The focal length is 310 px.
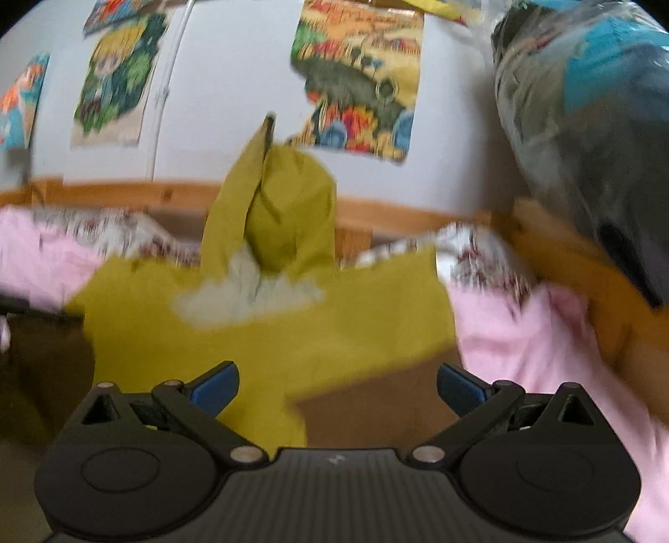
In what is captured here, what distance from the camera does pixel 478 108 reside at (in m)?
0.52

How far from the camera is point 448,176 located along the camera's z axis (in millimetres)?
576

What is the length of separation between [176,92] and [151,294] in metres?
0.47

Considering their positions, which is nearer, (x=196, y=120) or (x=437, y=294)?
(x=437, y=294)

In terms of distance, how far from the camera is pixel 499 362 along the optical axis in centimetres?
26.8

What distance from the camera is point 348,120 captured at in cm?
53.9

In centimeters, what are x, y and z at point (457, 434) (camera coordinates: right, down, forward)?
(2.7, 3.3, 6.3)

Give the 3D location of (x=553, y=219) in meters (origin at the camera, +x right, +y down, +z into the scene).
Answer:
(0.346, -0.115, 0.409)

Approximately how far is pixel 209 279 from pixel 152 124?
0.43 m

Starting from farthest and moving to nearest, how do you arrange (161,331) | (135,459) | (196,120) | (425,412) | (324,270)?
(196,120) > (324,270) > (161,331) > (425,412) > (135,459)

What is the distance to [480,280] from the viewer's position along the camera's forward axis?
36.2 cm

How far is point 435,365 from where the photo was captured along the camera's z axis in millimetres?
260

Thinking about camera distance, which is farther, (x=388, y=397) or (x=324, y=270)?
(x=324, y=270)

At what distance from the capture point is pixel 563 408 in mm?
67

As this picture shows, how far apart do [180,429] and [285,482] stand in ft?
0.12

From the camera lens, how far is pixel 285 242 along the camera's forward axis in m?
0.43

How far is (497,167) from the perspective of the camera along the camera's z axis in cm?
56.5

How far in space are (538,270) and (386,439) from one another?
1.202 ft

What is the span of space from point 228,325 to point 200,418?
0.28 m

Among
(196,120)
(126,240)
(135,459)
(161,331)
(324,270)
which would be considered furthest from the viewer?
(196,120)

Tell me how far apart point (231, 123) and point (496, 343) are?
1.956 ft

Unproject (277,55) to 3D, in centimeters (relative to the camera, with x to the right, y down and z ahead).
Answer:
(-12.8, -47.7, 48.5)

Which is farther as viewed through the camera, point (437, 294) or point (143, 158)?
point (143, 158)
